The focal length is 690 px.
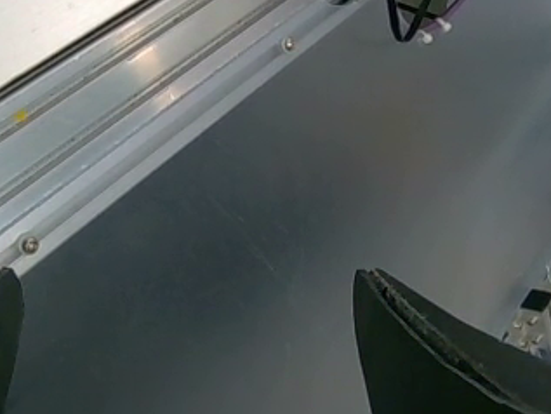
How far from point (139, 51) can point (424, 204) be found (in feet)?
1.117

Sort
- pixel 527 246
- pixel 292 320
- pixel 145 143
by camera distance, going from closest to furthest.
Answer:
pixel 145 143 → pixel 292 320 → pixel 527 246

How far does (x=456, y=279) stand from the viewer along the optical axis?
714 mm

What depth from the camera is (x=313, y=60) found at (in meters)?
0.533

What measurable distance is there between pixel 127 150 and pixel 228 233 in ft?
0.342

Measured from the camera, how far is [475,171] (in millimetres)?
716

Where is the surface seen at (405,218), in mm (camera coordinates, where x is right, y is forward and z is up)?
(118, 639, -10)

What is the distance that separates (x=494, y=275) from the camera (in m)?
0.769

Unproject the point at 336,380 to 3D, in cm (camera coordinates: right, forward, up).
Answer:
(5.1, 59.4, -14.8)

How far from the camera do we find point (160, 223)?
1.463ft

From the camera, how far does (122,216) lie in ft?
1.393

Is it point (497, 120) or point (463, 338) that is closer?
point (463, 338)

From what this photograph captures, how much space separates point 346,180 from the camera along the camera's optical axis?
0.575m

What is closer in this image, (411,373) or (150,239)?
(411,373)

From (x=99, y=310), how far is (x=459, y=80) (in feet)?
1.404

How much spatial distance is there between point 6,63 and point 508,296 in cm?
62.3

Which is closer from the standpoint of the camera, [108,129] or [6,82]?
[6,82]

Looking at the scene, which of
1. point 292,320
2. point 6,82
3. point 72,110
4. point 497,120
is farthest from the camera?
point 497,120

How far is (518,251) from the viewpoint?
801mm

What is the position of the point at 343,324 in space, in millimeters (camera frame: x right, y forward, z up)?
(57, 591, -100)

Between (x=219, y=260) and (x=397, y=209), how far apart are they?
209mm

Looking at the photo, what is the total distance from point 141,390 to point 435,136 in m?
0.369

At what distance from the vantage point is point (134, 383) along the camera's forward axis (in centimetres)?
44.4
